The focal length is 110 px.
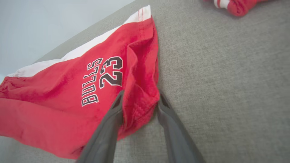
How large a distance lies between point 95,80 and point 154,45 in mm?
84

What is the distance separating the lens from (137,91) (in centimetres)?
10.7

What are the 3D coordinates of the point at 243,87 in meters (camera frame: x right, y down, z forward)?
(0.076, -0.002, 0.084)

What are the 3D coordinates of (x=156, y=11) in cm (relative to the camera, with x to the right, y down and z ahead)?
(1.9, -13.3, 18.7)

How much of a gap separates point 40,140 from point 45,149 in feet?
0.048

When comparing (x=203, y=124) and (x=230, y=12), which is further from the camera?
(x=230, y=12)

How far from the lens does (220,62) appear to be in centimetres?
10.0

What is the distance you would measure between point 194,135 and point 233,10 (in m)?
0.129

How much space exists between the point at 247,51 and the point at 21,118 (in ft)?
0.940

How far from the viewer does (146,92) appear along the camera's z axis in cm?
11.0

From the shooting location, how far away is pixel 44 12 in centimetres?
44.6

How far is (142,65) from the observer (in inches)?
5.08

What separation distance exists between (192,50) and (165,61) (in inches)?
1.19

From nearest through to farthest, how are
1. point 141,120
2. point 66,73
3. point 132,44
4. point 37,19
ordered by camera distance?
point 141,120
point 132,44
point 66,73
point 37,19

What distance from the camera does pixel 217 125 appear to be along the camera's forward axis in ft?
0.266

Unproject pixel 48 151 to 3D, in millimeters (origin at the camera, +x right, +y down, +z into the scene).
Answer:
(-131, 84, 144)

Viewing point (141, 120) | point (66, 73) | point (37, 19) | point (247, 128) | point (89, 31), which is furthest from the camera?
point (37, 19)

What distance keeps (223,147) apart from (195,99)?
4.0 cm

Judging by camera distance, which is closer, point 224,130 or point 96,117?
point 224,130

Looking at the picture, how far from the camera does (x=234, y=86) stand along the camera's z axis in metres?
0.087

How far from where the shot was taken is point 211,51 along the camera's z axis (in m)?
0.108

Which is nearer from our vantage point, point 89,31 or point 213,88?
point 213,88

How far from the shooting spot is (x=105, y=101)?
120mm
